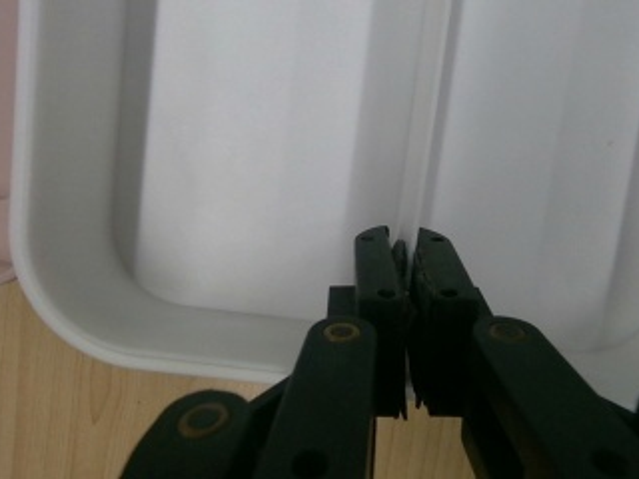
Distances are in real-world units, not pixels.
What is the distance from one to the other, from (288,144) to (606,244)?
5.92 inches

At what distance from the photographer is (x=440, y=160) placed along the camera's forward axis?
0.19 m

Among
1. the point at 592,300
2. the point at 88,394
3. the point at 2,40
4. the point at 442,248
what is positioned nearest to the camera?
the point at 442,248

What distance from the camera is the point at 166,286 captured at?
0.20 m

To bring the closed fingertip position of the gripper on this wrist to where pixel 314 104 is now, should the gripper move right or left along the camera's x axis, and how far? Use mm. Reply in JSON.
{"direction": "left", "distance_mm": 21}

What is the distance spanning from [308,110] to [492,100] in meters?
0.08

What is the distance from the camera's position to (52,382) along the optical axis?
261 millimetres

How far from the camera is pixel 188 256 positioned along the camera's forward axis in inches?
7.97

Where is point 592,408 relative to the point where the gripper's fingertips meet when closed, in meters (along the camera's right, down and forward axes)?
(0.017, 0.014, -0.059)

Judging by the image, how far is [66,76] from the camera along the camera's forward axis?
158mm

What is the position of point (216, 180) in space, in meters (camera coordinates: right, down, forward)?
(-0.046, -0.027, 0.199)

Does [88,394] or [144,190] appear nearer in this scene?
[144,190]

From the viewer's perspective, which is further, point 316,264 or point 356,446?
point 316,264

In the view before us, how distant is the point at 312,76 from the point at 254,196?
0.06 m

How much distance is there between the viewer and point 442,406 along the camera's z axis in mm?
82

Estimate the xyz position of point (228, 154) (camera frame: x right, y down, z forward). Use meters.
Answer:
(-0.040, -0.038, 0.198)

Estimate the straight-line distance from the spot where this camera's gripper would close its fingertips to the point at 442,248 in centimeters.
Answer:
1.5

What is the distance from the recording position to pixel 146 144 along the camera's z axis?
20.0 centimetres

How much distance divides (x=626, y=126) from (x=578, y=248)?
0.06 m

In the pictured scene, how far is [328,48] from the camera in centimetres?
19.0

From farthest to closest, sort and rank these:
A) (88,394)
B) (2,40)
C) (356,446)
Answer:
(88,394) → (2,40) → (356,446)

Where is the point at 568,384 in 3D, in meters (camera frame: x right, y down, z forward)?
(0.035, 0.020, 0.058)

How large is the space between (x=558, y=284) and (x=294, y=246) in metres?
0.12

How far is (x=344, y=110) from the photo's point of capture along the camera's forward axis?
192 mm

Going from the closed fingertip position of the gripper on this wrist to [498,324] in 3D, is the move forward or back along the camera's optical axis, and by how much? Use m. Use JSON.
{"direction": "back", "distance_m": 0.040}

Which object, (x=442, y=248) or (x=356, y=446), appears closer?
(x=356, y=446)

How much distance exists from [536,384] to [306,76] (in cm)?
16.7
